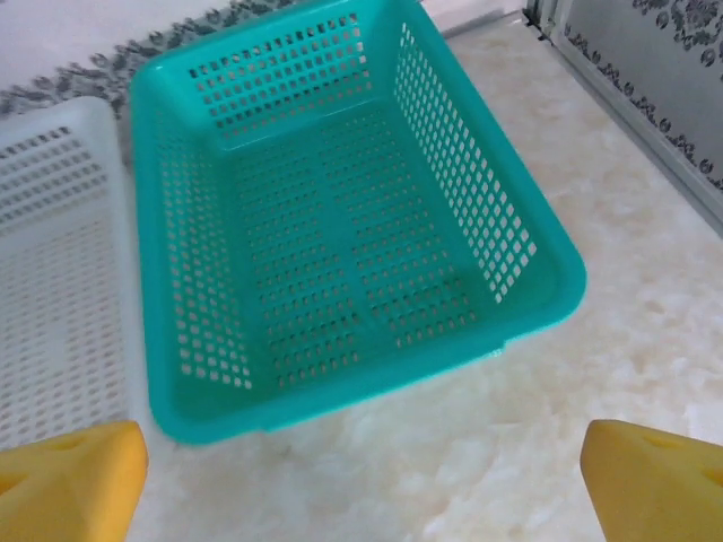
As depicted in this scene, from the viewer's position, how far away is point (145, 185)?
1.090 feet

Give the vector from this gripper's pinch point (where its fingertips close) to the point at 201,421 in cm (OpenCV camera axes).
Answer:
(-9.0, 4.6, 15.4)

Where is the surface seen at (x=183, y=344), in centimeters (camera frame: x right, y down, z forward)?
(-11.5, 4.5, 28.6)

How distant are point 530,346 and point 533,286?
0.088 metres

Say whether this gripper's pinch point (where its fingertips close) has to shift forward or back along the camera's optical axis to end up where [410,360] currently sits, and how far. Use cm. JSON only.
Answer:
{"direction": "forward", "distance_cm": 14.7}

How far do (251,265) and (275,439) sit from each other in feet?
0.504

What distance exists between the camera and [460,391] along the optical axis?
0.332 metres

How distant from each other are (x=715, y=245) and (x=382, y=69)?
333 millimetres

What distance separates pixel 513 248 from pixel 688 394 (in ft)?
0.530

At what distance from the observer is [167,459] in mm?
344

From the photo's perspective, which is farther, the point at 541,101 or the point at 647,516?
the point at 541,101

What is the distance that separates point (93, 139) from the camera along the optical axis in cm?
40.8

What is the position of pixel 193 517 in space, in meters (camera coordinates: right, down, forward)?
(-0.123, 0.177, 0.322)

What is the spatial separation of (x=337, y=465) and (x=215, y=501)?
9.4 centimetres

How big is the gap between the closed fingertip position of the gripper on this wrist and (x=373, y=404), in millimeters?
253

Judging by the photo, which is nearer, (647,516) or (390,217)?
(647,516)

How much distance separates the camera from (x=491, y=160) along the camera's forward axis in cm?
30.1

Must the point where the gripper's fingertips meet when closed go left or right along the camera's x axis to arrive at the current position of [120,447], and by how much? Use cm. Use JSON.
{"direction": "left", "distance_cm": 4.7}

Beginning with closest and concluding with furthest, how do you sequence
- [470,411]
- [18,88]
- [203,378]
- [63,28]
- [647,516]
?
[647,516] → [203,378] → [470,411] → [63,28] → [18,88]

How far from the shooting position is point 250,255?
41.0cm

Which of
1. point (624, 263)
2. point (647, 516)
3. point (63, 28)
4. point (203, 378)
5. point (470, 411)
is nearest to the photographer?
point (647, 516)

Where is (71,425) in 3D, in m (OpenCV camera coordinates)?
(-0.238, 0.123, 0.361)

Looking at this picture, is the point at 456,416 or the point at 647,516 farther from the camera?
the point at 456,416

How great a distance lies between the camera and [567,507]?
11.35 inches

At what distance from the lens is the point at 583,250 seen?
0.368 metres

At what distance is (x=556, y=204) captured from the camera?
0.392 metres
